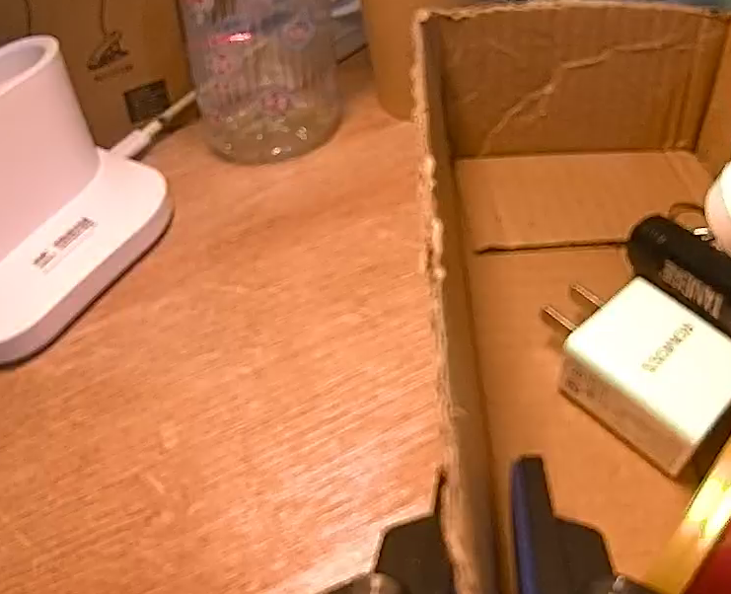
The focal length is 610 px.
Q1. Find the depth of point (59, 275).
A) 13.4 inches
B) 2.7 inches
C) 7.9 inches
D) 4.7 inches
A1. C

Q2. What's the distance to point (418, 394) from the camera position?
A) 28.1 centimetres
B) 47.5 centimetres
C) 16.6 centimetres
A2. C

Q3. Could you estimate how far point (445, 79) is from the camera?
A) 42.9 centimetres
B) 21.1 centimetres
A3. B

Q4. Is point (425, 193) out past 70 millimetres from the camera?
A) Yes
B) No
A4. A

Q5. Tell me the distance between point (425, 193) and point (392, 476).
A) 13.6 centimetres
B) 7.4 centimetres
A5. B

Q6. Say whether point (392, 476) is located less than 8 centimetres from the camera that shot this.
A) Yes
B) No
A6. B

